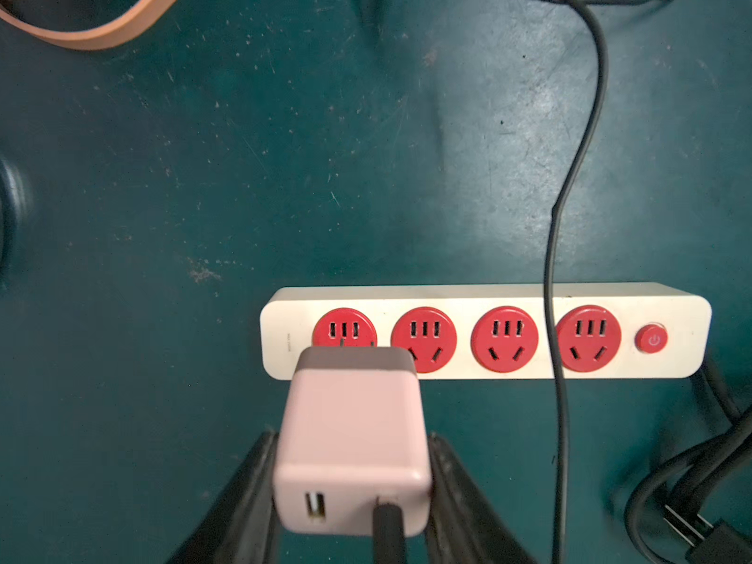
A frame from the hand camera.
Q1. Does the pink plug adapter surpass 0.02 m in width?
1) Yes
2) No
A1. 1) Yes

Q2. What's the z-distance of the pink plug adapter from the camera?
1) 0.164 m
2) 0.346 m
3) 0.078 m
A2. 3) 0.078 m

